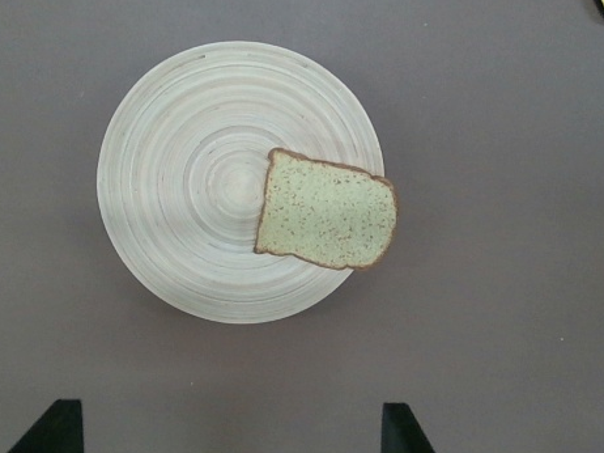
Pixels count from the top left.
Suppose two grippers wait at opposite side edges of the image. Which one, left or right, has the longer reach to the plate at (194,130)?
right
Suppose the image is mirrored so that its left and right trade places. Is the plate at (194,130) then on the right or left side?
right
